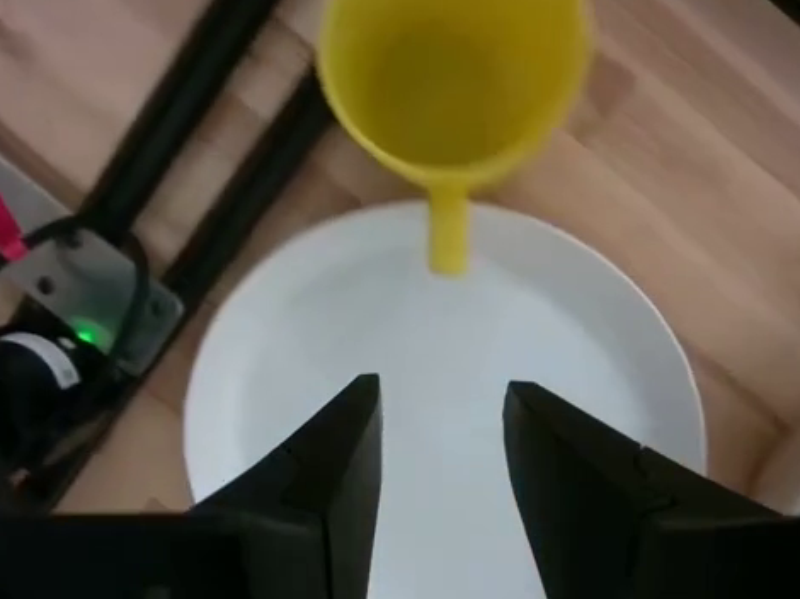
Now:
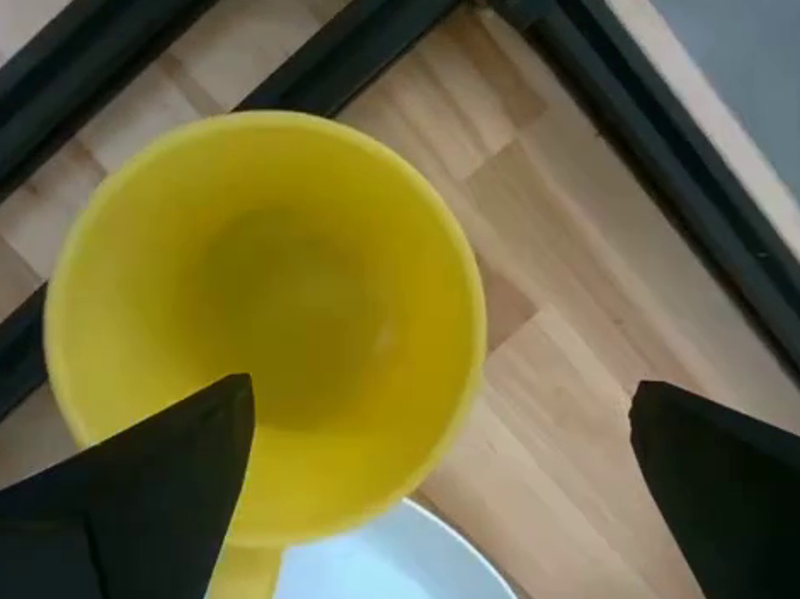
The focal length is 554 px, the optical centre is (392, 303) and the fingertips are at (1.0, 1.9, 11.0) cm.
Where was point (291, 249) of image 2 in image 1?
[441, 53]
